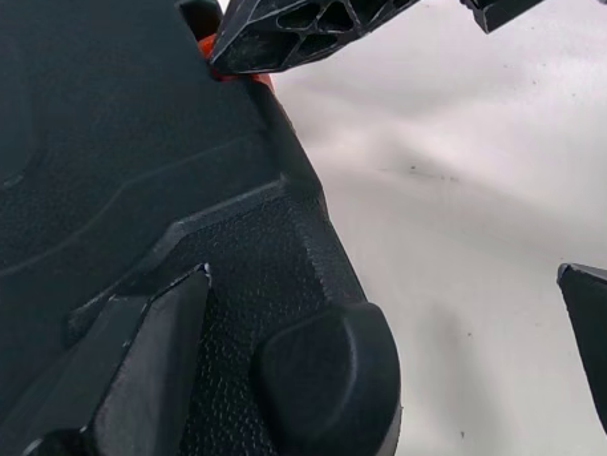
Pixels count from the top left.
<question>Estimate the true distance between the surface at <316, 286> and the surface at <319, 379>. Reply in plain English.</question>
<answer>Measured point to point, the surface at <316, 286> and the surface at <319, 379> are 0.8 in apart.</answer>
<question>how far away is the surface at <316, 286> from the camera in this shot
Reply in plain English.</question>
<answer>The picture puts the surface at <316, 286> at a depth of 4.1 in.</answer>
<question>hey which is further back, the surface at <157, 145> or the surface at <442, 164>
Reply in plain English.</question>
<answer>In terms of distance to the camera, between the surface at <157, 145> and the surface at <442, 164> the larger belongs to the surface at <442, 164>.</answer>
